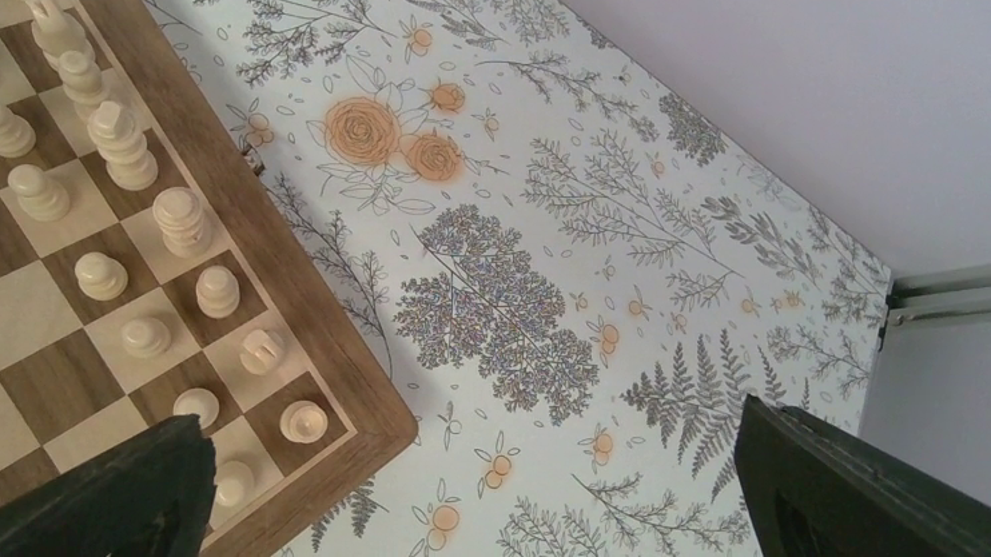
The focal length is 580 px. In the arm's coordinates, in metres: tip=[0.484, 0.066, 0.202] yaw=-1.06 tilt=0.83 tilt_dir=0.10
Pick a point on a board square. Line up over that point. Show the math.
Board square: pixel (62, 386)
Where the gripper would land: (336, 430)
Gap right in the image ≈ -0.100 m
Gap up in the image ≈ 0.015 m
Image right, in the arm's axes = (cos(yaw), sin(yaw)) = (cos(-1.06), sin(-1.06)) = (0.489, -0.872)
Image up, in the arm's axes = (-sin(yaw), cos(yaw)) = (0.872, 0.489)
Move = gap right × image right + gap up × image up = -0.100 × (0.489, -0.872) + 0.015 × (0.872, 0.489) = (-0.036, 0.095) m
Goal = tip + move = (0.484, 0.066) + (-0.036, 0.095) = (0.448, 0.161) m
Length of the move = √((-0.036)² + 0.095²) = 0.102 m
Lined up already (within 0.02 m)? 0.102 ≥ 0.02, so no
